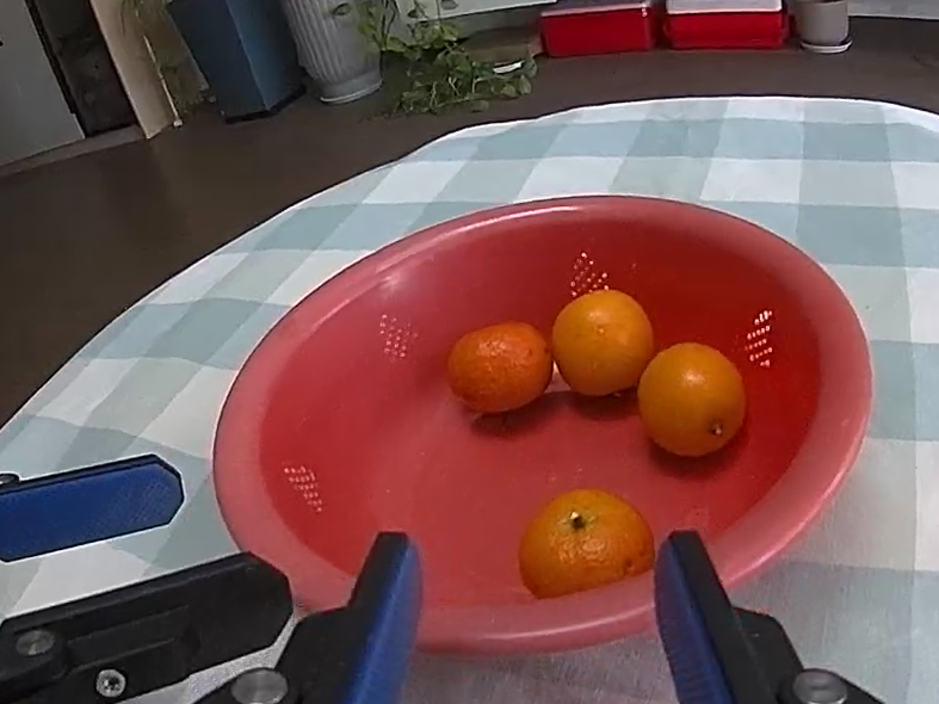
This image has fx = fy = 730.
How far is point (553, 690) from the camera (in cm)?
18.9
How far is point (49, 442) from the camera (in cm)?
32.8
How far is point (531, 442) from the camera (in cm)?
26.7
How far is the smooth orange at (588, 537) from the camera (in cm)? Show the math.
Real span ≈ 3.6 cm
Endpoints: (519, 555), (646, 523)
Apparent span = √((646 - 519)² + (555 - 523)²) = 131 px
Depth = focal length · real span / apparent span = 730 · 3.6 / 131 = 20.1 cm
